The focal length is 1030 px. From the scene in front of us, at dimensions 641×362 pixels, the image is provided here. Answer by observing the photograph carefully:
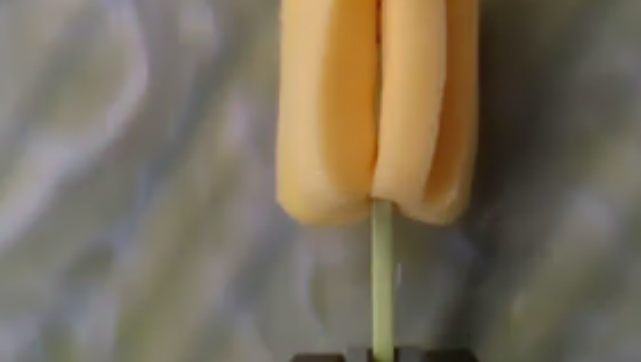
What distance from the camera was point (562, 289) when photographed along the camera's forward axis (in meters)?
0.269

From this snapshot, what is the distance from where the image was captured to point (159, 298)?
0.293 m

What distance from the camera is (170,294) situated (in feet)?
0.958

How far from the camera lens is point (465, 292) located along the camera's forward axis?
0.274m

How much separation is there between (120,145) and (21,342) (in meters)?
0.062

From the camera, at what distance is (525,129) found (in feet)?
0.879

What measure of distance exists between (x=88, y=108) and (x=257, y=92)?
0.161 ft

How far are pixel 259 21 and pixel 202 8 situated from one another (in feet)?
0.055

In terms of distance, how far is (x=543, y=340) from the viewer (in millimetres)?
270

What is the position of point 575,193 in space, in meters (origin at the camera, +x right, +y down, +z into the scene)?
(0.066, 0.003, 0.266)

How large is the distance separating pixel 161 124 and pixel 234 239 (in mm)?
38

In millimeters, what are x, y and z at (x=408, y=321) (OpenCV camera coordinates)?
(23, 37, 277)

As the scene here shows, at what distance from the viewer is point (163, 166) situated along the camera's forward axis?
0.290 m

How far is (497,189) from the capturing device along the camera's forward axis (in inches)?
10.66

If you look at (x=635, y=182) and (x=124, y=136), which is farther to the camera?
(x=124, y=136)

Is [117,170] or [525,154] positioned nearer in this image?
[525,154]

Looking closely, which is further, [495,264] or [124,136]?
[124,136]

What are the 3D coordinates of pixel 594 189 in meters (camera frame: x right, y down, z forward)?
(0.071, 0.002, 0.265)

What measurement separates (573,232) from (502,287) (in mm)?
24

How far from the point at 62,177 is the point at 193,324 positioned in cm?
5.5

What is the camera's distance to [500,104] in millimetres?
269
